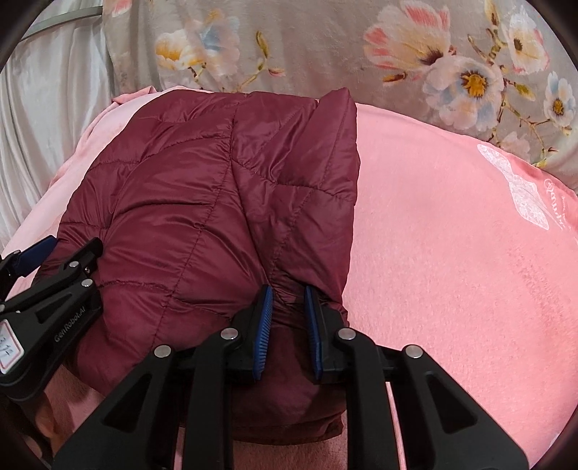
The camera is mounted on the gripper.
Find a pink blanket. Give the pixel, then the depth in mm. (452, 253), 167 mm
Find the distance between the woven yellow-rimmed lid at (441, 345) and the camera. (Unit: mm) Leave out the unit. not visible
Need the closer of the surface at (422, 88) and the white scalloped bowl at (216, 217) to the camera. not visible
How long would a straight line from the surface at (451, 252) to the surface at (198, 139) be (mm)? Leave out the unit. 237
